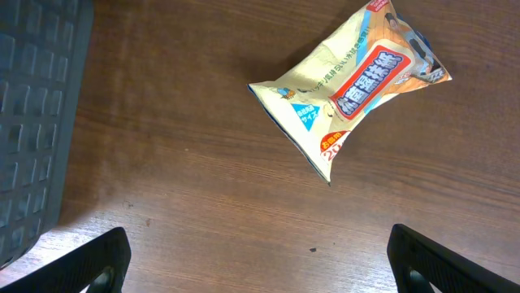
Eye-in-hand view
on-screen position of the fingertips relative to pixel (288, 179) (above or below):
Below.
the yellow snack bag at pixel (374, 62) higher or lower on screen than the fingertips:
Higher.
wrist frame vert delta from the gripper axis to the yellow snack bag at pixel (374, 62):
Up: 0.030 m.
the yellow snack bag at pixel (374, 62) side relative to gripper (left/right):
Right.
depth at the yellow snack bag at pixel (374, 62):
0.280 m.
